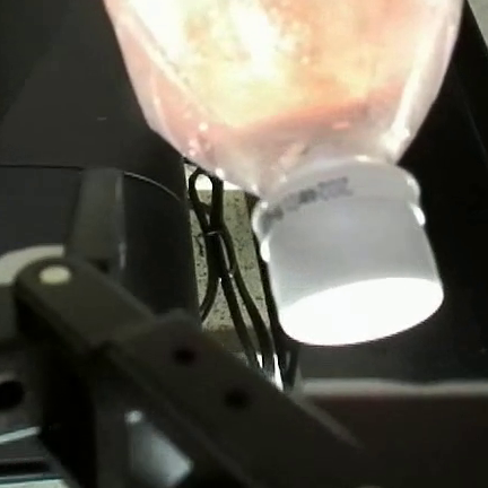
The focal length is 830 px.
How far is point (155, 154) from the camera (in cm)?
42.1
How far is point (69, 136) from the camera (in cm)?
40.1
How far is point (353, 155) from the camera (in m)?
0.163
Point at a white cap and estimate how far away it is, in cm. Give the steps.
Position in the image: (357, 289)
Endpoints: (325, 164), (368, 340)
Size in pixels = √((368 − 325)² + (340 − 164)²) = 181 px
Real size ≈ 3.5 cm
Distance = focal length × real size / size in pixels = 830 × 3.5 / 181 = 16.0 cm
